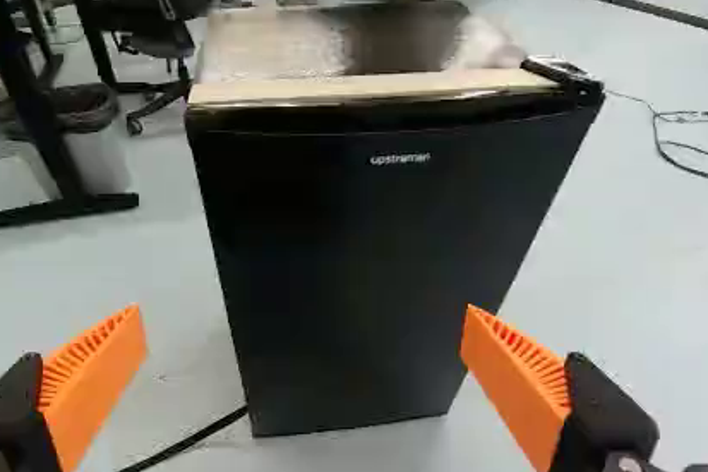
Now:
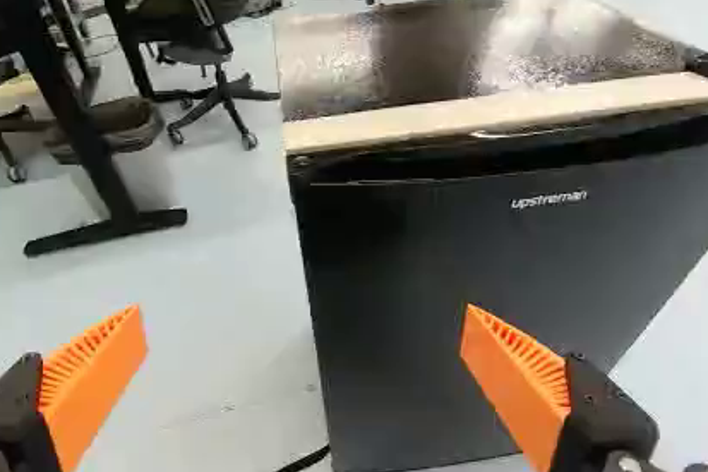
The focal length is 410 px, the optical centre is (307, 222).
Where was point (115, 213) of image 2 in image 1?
[66, 194]
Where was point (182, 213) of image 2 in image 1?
[133, 197]
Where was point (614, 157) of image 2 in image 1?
[449, 129]
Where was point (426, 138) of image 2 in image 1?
[303, 104]
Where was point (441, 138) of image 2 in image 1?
[315, 105]
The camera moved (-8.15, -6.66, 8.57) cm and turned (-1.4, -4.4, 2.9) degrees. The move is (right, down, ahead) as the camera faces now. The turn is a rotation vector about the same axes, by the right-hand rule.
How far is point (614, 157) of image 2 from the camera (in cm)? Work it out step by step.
Match in image 1: (449, 129)
Lens distortion: small
With the camera's turn undone = (449, 129) rotated by (1.4, 4.4, -2.9) degrees = (481, 107)
Shift in x = 481 - 614 = -133 px
Pixels from centre = 481 - 307 = 174 px
Depth = (focal length × move right - pixels from centre × move ahead) / shift = (410 × (-8.15) - 174 × 8.57) / (-133) = (-3341.5 - 1491.18) / (-133) = -4832.68 / (-133) = 36.3 cm
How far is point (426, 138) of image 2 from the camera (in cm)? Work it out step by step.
Match in image 1: (303, 104)
Lens distortion: small
With the camera's turn undone = (303, 104) rotated by (1.4, 4.4, -2.9) degrees = (328, 92)
Shift in x = 328 - 426 = -98 px
Pixels from centre = 328 - 307 = 21 px
Depth = (focal length × move right - pixels from centre × move ahead) / shift = (410 × (-8.15) - 21 × 8.57) / (-98) = (-3341.5 - 179.97) / (-98) = -3521.47 / (-98) = 35.9 cm
